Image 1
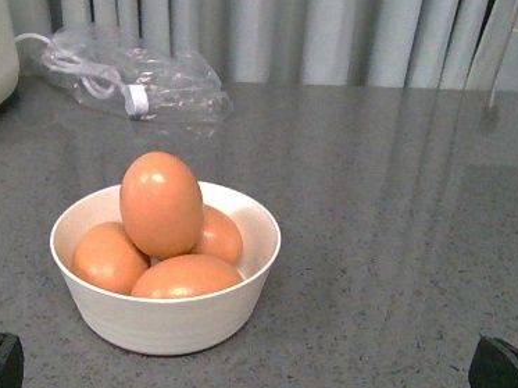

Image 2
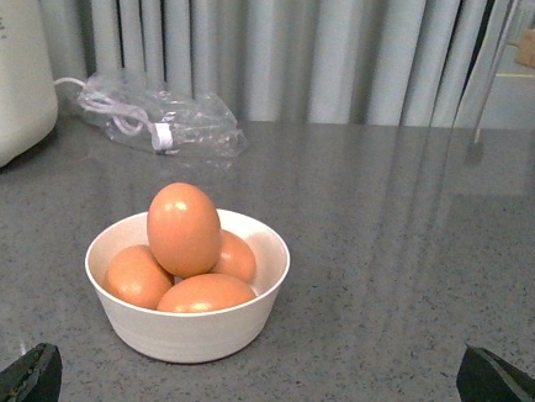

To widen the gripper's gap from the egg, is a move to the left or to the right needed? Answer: right
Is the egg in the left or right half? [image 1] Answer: left
